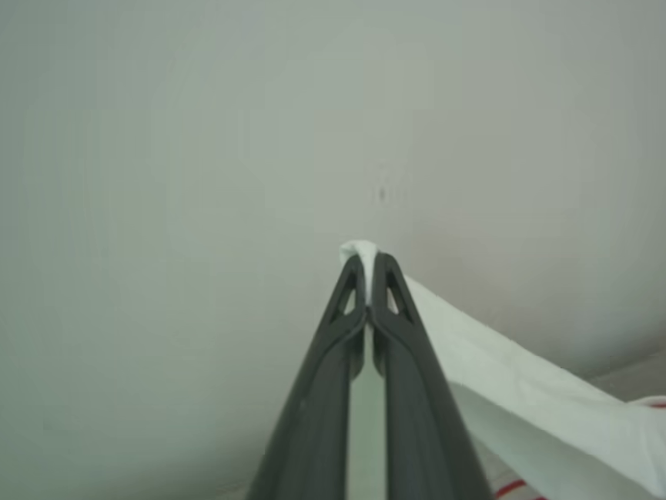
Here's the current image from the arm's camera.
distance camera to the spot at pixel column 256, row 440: 19 inches
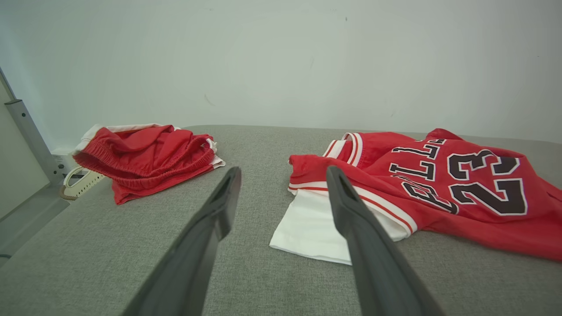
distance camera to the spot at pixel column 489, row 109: 24 inches
